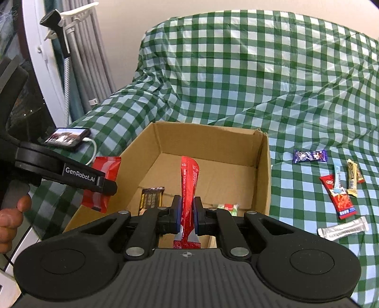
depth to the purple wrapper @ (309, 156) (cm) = 40.9
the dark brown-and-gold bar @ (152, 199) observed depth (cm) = 34.5
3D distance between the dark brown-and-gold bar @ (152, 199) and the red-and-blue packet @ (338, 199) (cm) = 43.5
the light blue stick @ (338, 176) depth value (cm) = 34.4
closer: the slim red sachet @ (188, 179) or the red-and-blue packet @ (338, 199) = slim red sachet
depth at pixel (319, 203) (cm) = 31.8
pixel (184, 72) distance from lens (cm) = 59.7
